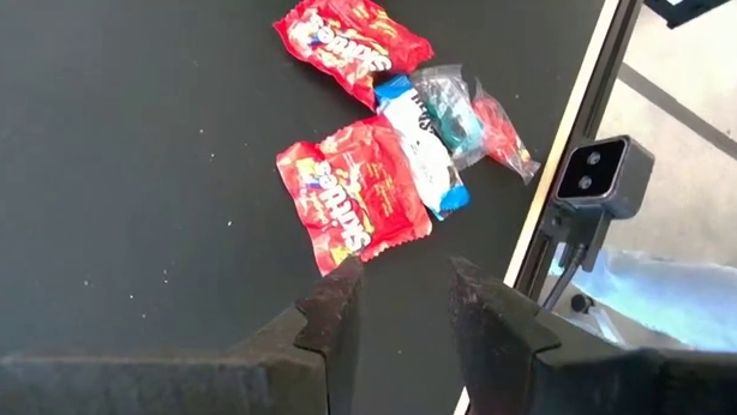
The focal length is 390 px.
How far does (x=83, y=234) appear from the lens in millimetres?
200

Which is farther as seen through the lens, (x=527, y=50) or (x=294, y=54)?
(x=527, y=50)

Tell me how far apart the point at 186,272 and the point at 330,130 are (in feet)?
0.380

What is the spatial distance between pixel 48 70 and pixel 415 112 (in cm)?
19.9

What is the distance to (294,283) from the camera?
0.742 ft

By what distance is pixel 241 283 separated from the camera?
0.218 meters

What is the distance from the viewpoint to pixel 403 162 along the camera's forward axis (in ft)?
0.782

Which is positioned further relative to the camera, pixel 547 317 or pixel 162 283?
pixel 162 283

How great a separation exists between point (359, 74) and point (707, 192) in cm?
184.2

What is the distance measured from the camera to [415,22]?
26.0 centimetres

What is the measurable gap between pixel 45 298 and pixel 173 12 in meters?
0.166

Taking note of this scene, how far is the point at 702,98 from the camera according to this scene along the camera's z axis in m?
1.525

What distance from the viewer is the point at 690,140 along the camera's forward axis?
148.9 cm

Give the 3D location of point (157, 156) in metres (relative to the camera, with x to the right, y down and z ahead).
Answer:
(-0.115, -0.028, 0.212)

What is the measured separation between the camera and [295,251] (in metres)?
0.228

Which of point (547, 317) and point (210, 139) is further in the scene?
point (210, 139)

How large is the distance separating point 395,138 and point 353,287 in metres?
0.167

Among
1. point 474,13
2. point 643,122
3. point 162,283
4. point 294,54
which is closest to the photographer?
point 162,283

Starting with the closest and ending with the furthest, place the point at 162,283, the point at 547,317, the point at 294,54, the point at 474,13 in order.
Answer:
1. the point at 547,317
2. the point at 162,283
3. the point at 294,54
4. the point at 474,13

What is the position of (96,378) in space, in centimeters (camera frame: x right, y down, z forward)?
(-2.4, 1.5, 3.4)

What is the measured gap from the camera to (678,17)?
0.553 metres

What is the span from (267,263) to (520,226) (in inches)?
6.75

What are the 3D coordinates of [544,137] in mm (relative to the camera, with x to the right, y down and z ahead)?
(128, -51, 281)
